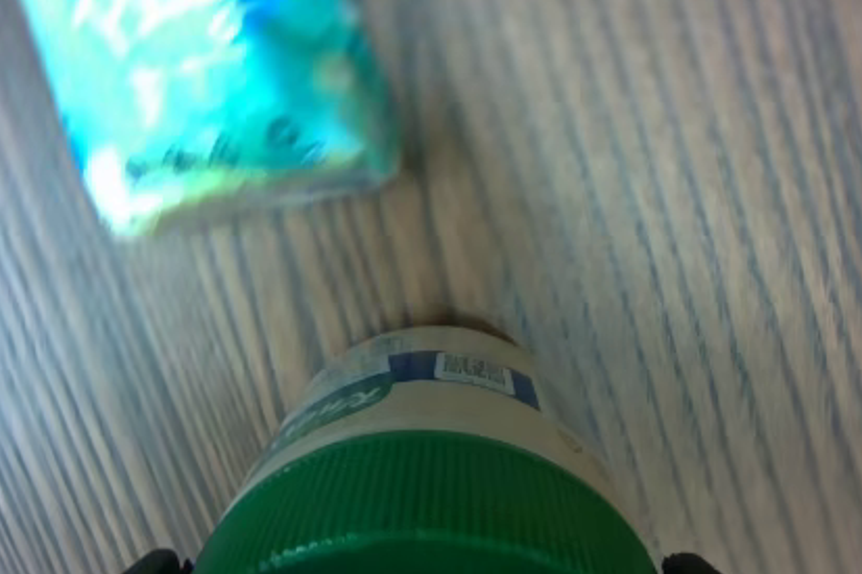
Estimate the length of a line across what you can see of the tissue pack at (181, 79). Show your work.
Actual size ≈ 5.1 cm
Endpoints: (57, 107), (367, 39)
Size in pixels = √((367 − 57)² + (107 − 39)²) = 317 px
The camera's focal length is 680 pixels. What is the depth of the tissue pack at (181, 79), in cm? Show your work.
Depth = focal length × actual size / size in pixels = 680 × 5.1 / 317 = 10.9 cm
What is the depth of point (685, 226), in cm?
14.8
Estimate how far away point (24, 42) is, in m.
0.13
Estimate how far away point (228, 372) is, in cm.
14.7
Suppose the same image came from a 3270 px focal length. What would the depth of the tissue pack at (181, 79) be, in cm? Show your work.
Depth = focal length × actual size / size in pixels = 3270 × 5.1 / 317 = 52.6 cm
